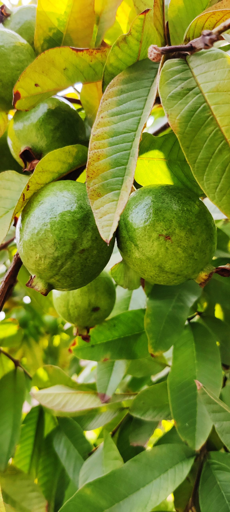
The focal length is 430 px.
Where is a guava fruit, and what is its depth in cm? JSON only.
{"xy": [60, 238], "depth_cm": 26.6}
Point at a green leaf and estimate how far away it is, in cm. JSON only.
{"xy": [120, 147], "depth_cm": 23.7}
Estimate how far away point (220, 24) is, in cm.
23.7
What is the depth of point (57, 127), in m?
0.316
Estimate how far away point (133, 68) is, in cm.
26.1
